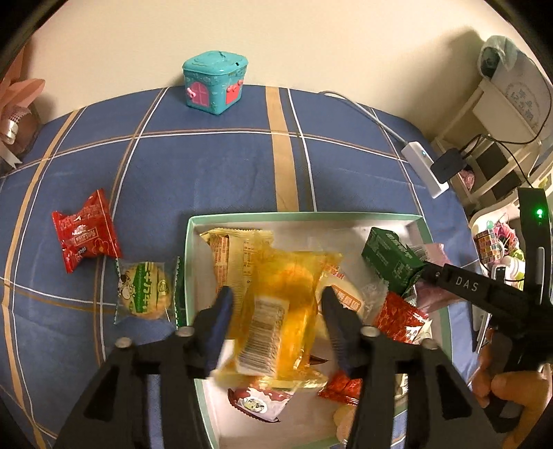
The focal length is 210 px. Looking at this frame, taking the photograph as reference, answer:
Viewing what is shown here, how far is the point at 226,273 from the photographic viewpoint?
0.485 feet

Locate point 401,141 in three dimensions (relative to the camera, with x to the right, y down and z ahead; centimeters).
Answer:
(25.5, -19.5, 34.5)

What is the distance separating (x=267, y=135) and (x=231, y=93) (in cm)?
9.2

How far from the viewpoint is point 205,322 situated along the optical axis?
83 millimetres

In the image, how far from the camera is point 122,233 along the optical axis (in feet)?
0.59

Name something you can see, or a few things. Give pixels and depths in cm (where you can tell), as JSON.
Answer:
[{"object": "yellow packet", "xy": [276, 311], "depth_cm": 12.2}, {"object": "green-rimmed white box", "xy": [304, 217], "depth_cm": 20.4}, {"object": "teal toy house", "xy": [214, 81], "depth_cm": 21.4}, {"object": "green-and-white biscuit packet", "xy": [145, 290], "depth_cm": 15.1}, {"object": "red packet", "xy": [84, 231]}, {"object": "green carton", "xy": [390, 259], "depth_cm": 17.7}]

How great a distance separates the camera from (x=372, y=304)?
0.552 ft

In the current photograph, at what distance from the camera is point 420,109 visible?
374 mm

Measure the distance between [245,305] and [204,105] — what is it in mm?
283

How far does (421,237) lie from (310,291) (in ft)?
0.70

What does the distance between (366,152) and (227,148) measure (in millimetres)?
215

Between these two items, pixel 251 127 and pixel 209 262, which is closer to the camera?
pixel 209 262

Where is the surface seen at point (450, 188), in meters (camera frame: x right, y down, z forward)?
(0.391, -0.109, 0.346)

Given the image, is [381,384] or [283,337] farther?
[283,337]

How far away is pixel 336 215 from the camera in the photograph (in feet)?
0.68

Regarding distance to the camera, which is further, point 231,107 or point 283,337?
point 231,107

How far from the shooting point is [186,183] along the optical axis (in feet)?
0.71

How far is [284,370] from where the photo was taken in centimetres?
11.4
